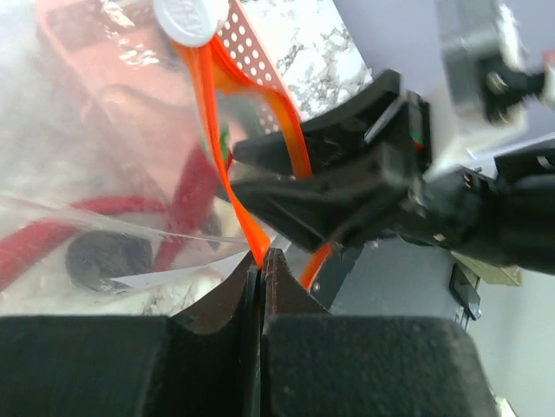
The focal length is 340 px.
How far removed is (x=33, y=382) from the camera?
0.029m

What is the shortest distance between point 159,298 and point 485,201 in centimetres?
31.6

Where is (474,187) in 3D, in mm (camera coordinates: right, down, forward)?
(118, -16, 205)

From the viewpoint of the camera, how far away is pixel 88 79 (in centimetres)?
33.5

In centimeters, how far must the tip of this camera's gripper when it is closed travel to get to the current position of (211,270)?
26.5

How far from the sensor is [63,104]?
32.3cm

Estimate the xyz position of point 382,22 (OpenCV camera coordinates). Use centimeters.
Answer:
(20.1, -37.4, 66.1)

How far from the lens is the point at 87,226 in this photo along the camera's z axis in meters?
0.316

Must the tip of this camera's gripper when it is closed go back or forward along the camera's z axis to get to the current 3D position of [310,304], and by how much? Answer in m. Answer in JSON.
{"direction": "back", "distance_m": 0.065}

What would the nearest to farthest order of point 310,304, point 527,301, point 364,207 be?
point 310,304, point 364,207, point 527,301

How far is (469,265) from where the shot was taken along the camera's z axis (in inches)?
34.51

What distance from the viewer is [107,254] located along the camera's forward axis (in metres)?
0.322

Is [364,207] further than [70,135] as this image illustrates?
No

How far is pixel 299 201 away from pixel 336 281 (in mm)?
374

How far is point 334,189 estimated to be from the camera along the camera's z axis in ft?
0.595

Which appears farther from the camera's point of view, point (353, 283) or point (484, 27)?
point (353, 283)

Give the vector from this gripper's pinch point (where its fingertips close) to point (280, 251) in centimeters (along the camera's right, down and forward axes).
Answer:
(0.7, -0.3, -1.1)

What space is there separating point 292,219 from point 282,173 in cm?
4.3

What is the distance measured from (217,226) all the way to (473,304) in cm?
81.4

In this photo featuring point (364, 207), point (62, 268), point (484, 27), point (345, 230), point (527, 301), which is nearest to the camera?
point (484, 27)

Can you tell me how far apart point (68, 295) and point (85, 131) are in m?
0.157

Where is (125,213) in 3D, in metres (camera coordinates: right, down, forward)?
(-0.156, 0.000, 0.340)

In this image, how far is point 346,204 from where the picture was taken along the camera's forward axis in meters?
0.190

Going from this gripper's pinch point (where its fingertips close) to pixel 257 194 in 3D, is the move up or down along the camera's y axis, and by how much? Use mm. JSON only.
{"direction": "up", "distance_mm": 30}

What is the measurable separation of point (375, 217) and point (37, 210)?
0.949ft

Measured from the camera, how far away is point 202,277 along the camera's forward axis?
400mm

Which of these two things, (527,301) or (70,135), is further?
(527,301)
